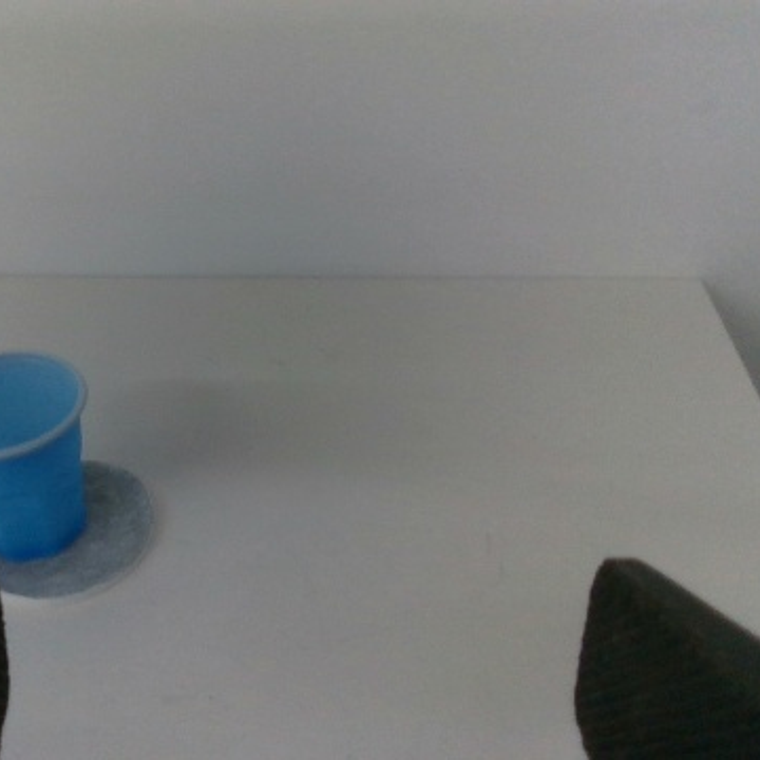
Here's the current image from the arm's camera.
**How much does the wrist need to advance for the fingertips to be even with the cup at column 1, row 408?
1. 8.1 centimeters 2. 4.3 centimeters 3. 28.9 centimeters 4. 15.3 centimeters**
3

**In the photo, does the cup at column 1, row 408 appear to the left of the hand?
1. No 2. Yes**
2

